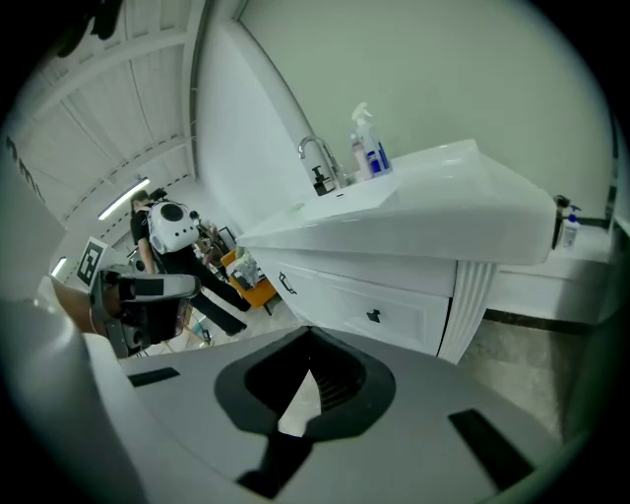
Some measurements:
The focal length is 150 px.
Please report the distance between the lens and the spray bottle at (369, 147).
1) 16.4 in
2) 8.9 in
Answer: 1
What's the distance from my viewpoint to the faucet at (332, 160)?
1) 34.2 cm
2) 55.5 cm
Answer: 2
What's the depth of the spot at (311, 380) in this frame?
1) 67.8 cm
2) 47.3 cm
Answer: 1
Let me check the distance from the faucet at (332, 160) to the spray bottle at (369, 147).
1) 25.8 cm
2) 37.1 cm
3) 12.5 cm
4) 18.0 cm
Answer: 4
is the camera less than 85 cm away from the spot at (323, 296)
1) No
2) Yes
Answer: 2
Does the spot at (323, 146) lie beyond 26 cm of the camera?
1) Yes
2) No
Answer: 1
